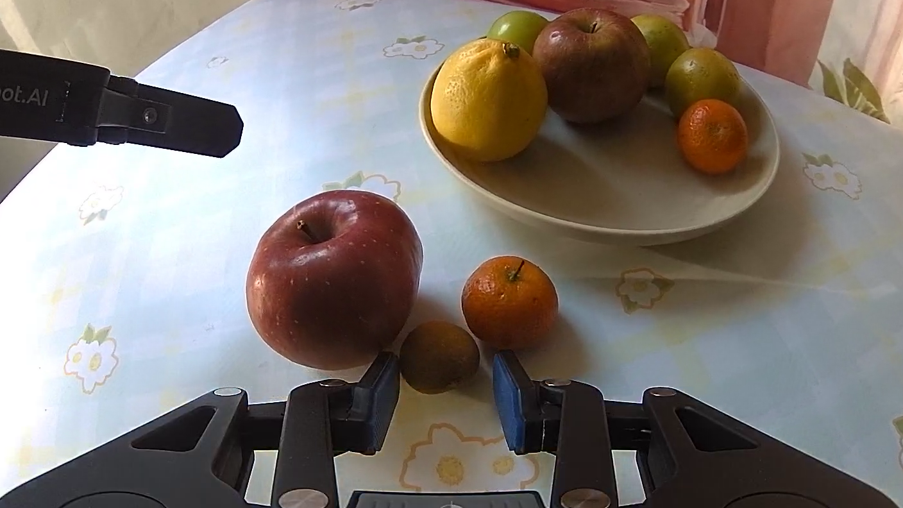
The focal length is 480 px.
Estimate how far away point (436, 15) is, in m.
0.384
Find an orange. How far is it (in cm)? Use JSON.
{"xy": [508, 299], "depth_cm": 16.5}
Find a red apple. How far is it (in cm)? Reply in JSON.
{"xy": [333, 274], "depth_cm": 14.3}
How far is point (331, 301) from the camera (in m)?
0.142
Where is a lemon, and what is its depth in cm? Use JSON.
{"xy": [490, 88], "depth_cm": 19.7}
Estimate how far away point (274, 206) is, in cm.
24.8
